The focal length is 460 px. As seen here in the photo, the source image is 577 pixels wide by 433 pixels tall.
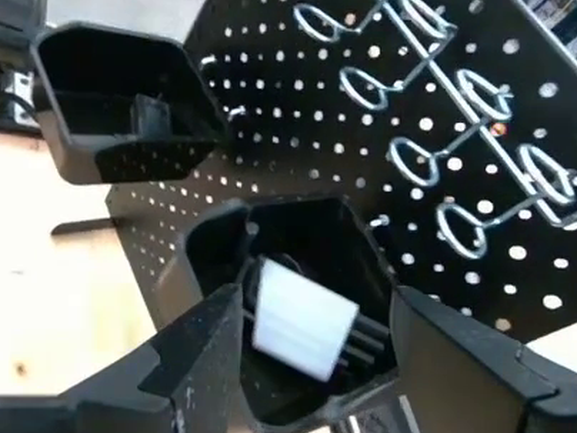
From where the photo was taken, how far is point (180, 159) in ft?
1.169

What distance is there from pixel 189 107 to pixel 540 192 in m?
0.259

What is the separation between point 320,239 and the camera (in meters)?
0.303

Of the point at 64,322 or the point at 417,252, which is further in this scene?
the point at 64,322

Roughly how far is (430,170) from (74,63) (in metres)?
0.267

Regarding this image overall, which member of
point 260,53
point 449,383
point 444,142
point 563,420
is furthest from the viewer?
point 260,53

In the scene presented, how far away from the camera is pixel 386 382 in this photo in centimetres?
24.2

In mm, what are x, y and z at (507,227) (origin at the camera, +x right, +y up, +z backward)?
(109, -6, -231)

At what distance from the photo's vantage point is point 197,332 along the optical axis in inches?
2.98

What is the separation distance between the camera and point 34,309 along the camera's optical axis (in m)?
0.425

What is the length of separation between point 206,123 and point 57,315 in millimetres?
241

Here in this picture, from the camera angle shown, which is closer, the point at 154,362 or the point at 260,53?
the point at 154,362

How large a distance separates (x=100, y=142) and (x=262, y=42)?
132 mm

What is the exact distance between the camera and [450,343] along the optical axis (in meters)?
0.077

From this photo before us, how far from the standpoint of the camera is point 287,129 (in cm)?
32.2

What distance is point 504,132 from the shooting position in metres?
0.226

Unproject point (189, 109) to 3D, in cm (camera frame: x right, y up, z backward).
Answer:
(-8.0, 8.6, -36.8)
